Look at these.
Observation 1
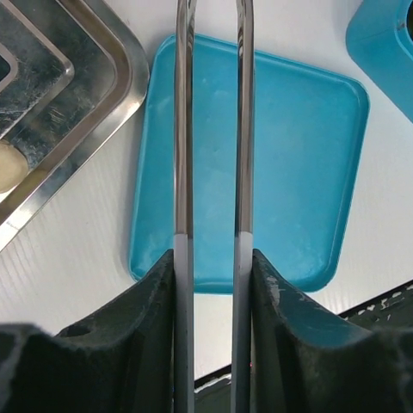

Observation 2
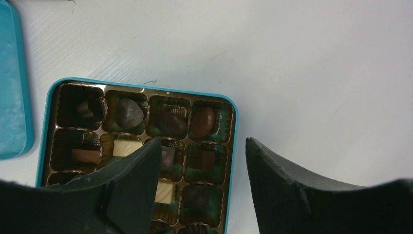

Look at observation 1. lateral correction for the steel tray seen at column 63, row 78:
Left.
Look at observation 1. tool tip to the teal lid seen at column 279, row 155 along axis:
14.3 centimetres.
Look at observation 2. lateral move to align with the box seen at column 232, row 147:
2.8 centimetres to the right.
